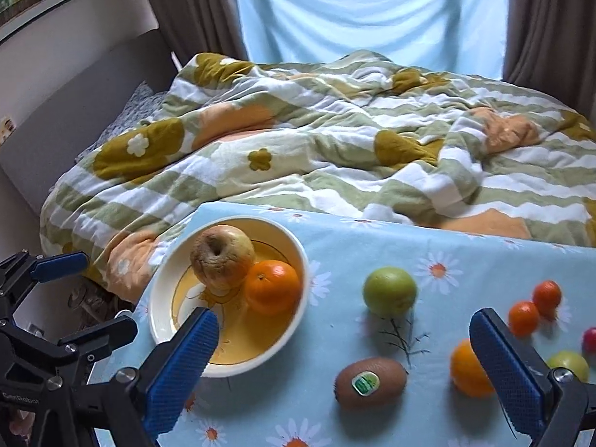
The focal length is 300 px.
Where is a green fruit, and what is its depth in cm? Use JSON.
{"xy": [389, 288], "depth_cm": 26.6}
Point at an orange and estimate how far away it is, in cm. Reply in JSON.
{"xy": [270, 286], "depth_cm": 27.5}
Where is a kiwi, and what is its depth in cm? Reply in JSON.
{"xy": [375, 380], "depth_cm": 22.4}
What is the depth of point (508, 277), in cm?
30.6
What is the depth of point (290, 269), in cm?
29.4
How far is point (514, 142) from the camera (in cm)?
72.7
